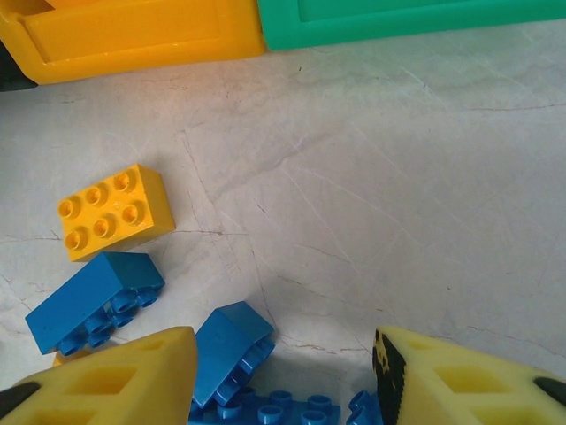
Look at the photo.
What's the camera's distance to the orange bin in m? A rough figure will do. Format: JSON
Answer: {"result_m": 0.15}
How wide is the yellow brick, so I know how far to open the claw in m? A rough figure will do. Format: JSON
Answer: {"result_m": 0.03}
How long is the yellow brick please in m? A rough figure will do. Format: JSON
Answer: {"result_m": 0.05}
